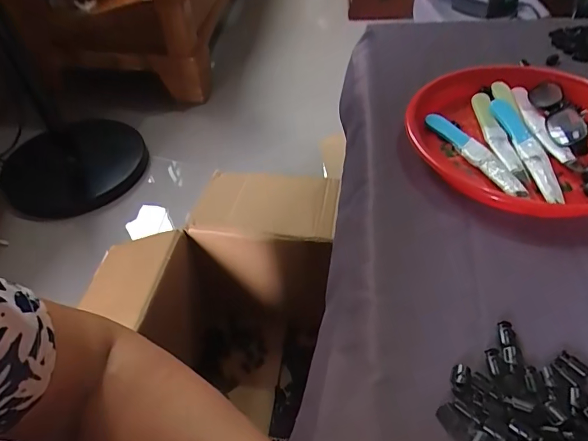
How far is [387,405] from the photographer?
0.968 ft

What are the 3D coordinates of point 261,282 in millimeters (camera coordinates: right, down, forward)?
(-62, 117, 796)

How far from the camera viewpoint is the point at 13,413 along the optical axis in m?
0.221

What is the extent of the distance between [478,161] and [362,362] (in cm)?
25.3

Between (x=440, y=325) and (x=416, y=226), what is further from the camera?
(x=416, y=226)

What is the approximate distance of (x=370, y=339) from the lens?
333 mm

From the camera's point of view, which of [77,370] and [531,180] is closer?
[77,370]

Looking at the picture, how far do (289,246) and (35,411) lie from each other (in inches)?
18.95

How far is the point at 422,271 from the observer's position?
0.361 metres

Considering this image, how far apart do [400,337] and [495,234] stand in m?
0.146

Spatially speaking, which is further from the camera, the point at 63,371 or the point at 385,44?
the point at 385,44

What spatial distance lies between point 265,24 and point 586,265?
2137 mm

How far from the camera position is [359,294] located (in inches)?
14.60

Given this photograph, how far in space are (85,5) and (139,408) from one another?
122.0cm

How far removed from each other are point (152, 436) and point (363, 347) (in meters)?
0.163

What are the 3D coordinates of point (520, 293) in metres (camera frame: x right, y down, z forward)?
(0.186, 0.060, 0.347)

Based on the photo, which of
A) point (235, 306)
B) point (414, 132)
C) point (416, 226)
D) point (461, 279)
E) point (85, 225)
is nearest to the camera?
point (461, 279)

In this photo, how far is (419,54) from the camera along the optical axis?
0.673 m

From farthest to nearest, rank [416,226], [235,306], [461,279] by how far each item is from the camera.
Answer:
[235,306], [416,226], [461,279]

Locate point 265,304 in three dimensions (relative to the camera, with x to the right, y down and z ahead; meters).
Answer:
(-0.056, 0.166, 0.834)

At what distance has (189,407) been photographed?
265mm

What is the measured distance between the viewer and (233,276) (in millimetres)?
798

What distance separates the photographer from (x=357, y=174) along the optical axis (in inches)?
20.51
